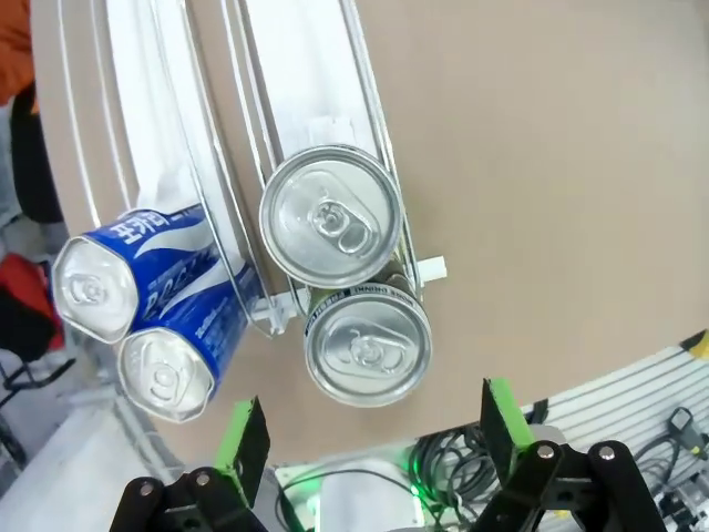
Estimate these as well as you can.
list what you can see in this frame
Drink cans, a wire rack with white strips, a tan surface, black and green gripper fingers, coiled black cables and a ridged pale metal surface.
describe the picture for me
A view from above of two blue cans and two other silver-topped cans at the end of a wire rack against a tan surface, with black and green gripper fingers at the bottom edge and cables behind them.
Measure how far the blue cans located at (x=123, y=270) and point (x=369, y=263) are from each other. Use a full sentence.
The actual distance between the blue cans located at (x=123, y=270) and point (x=369, y=263) is close to 10.8 cm.
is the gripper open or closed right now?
The gripper is open, with its two fingers spread well apart.
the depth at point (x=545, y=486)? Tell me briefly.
The image puts point (x=545, y=486) at a depth of 8.2 cm.
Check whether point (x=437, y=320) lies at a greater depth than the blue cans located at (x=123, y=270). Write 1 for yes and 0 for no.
1
